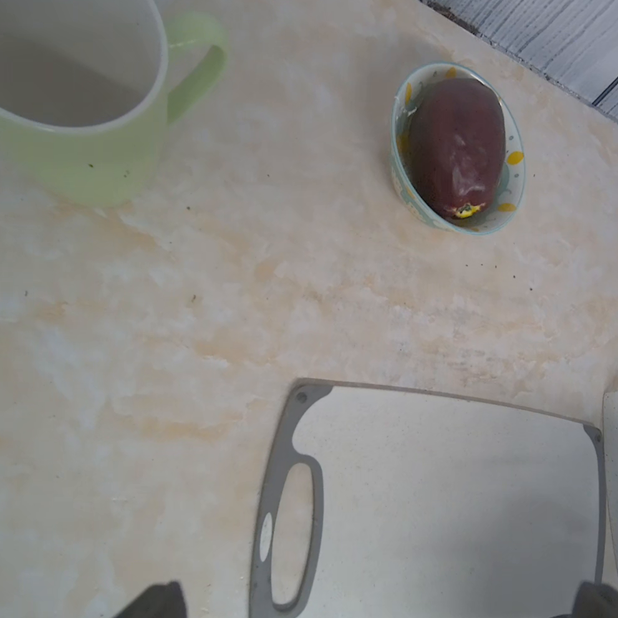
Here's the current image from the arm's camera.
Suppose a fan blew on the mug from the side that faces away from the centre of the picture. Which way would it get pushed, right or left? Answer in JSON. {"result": "right"}
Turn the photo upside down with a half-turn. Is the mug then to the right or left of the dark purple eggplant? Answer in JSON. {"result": "right"}
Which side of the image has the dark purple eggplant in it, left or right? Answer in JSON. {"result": "right"}
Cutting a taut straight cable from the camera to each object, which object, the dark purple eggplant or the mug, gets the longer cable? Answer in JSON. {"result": "the dark purple eggplant"}
